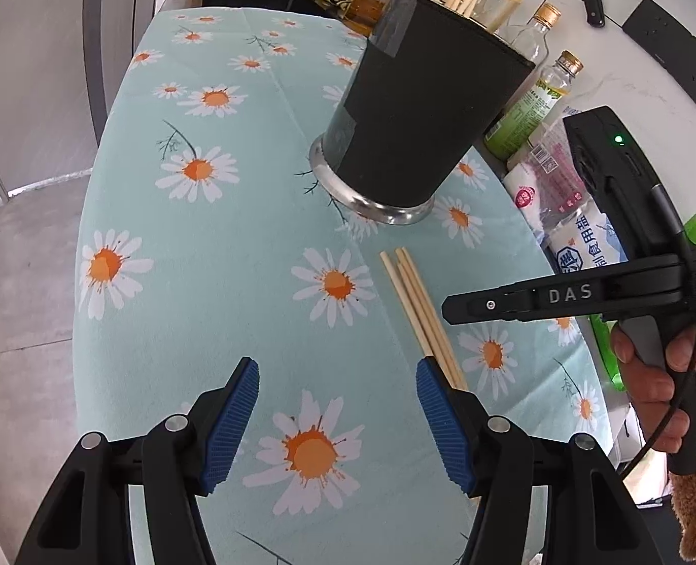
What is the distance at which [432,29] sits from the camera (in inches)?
4.85

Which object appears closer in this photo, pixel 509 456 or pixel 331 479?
pixel 509 456

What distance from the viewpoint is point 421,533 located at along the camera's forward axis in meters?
0.140

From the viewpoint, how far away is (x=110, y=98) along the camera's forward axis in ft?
2.561

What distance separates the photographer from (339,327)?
186 millimetres

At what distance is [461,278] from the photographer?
24.6 centimetres

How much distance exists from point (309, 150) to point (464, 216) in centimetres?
15.9

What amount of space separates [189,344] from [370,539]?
0.148 m

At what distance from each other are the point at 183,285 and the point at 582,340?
38.6 centimetres

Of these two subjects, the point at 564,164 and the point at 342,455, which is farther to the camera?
the point at 564,164

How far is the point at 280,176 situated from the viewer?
226 mm

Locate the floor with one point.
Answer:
[18, 259]

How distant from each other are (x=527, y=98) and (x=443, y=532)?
0.486 metres

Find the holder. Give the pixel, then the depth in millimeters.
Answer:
(419, 112), 167 millimeters

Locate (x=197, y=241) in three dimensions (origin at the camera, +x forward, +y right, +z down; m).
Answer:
(0.177, -0.093, -0.025)

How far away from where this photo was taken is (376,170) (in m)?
0.211

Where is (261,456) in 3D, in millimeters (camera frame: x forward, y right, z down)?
(136, -43, 88)

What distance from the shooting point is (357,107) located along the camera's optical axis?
18.7 centimetres

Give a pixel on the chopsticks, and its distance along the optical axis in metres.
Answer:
(415, 305), 0.213 metres

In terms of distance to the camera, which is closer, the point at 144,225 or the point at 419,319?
the point at 144,225
